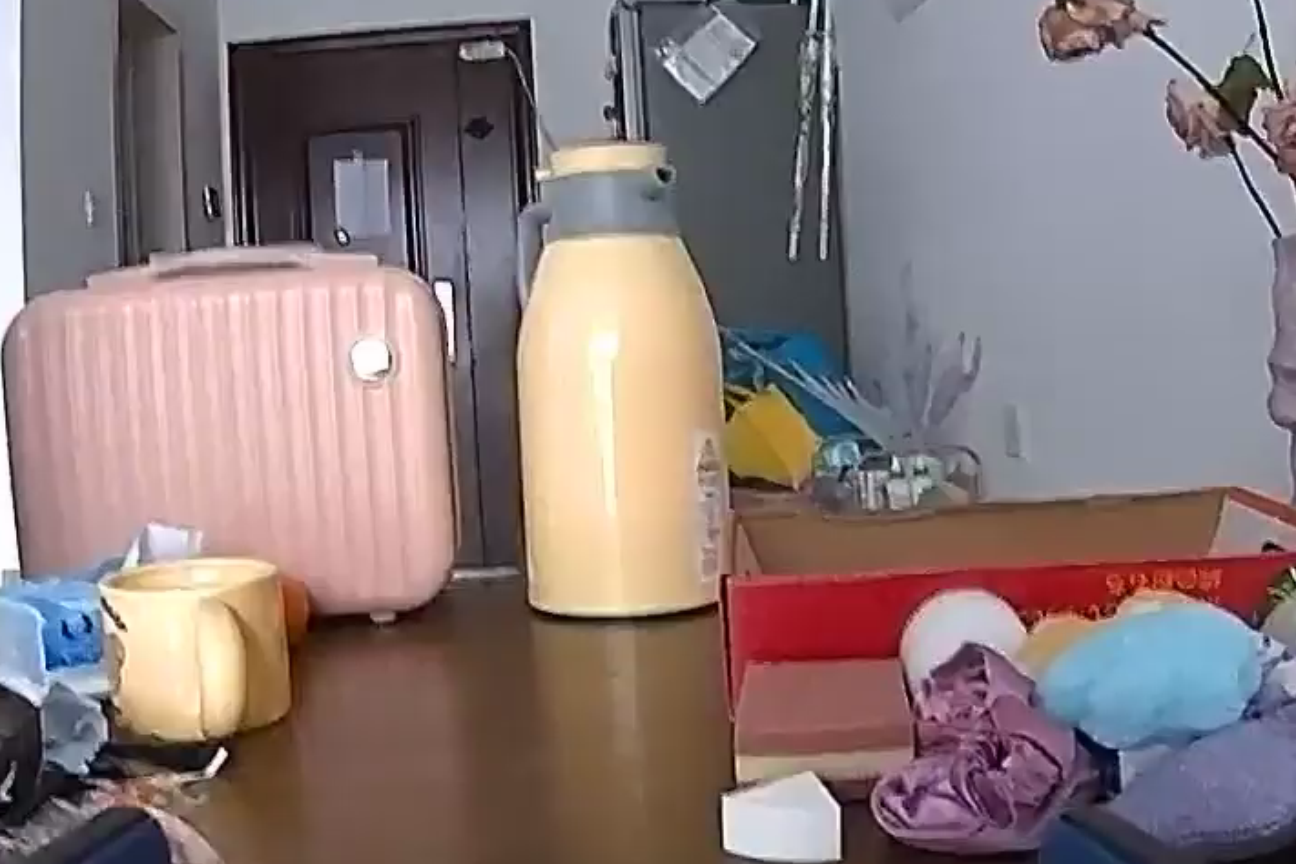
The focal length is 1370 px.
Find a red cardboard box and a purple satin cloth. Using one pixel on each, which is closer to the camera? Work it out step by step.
Red cardboard box: at (815, 582), depth ≈ 62.4 cm
Purple satin cloth: at (997, 762), depth ≈ 43.7 cm
Depths: 43.7 < 62.4
Closer to the camera: purple satin cloth
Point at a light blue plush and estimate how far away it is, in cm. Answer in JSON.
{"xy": [1169, 673], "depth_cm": 44.5}
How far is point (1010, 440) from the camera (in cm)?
236.3
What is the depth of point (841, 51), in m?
3.299
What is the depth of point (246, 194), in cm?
510.5
